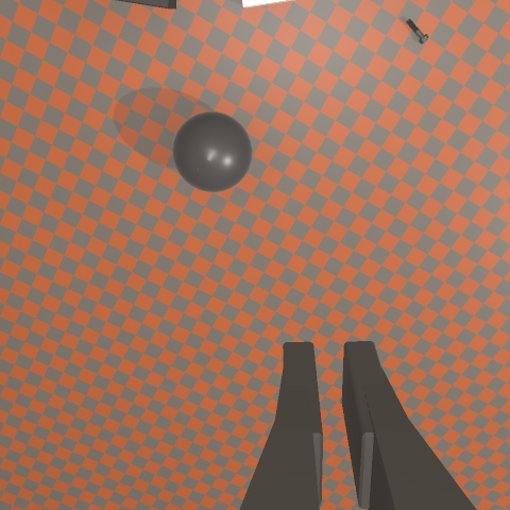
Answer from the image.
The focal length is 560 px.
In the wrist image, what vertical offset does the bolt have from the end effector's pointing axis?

2.8 inches up

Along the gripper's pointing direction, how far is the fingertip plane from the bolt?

12.3 inches

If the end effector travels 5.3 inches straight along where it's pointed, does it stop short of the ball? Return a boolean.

true

